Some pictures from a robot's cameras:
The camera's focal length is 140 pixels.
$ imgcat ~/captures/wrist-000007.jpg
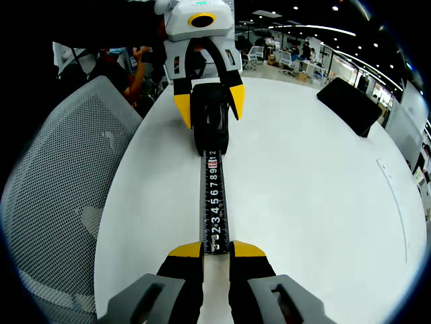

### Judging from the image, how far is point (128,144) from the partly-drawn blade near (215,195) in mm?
About 245mm

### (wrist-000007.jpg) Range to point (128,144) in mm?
About 270mm

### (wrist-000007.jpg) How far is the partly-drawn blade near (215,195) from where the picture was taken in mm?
About 148mm

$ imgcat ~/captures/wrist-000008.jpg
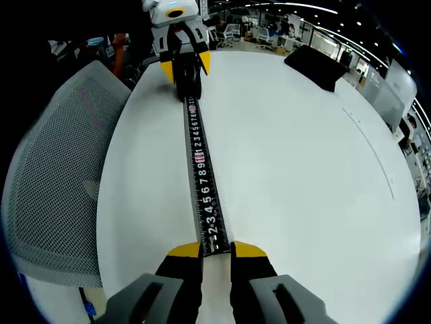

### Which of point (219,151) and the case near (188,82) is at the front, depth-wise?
Point (219,151)

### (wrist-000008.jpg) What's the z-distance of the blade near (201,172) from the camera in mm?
About 160mm

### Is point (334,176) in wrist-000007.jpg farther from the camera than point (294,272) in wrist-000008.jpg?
Yes

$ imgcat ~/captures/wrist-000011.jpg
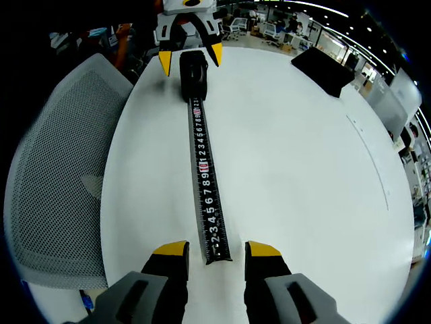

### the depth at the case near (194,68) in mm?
About 191mm

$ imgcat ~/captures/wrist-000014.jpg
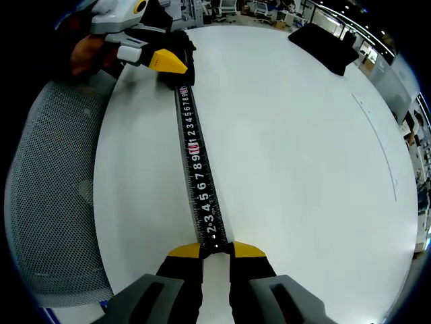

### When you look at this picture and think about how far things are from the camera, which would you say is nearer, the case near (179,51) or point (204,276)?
Point (204,276)

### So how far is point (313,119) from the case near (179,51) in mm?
About 217mm

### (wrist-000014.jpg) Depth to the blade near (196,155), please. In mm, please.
About 132mm

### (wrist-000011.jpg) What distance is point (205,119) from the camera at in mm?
About 207mm

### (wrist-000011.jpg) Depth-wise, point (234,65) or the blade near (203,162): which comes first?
The blade near (203,162)

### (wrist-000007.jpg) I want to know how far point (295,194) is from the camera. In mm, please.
About 157mm

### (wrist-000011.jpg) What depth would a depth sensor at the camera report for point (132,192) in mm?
About 161mm

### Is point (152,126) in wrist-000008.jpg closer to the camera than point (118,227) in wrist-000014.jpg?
No

